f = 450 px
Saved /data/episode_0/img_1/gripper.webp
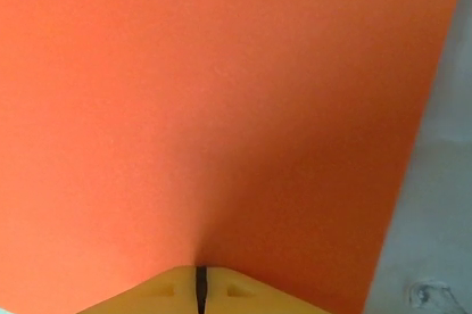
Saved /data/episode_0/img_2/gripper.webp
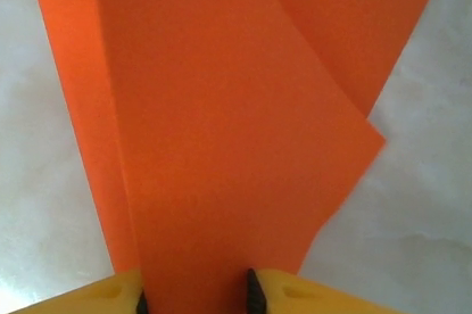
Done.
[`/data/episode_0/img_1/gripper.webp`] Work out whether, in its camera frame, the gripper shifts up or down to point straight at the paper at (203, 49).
Up.
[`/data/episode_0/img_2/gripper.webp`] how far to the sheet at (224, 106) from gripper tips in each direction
I'd say 0.004m to the right, 0.035m up and 0.017m forward.
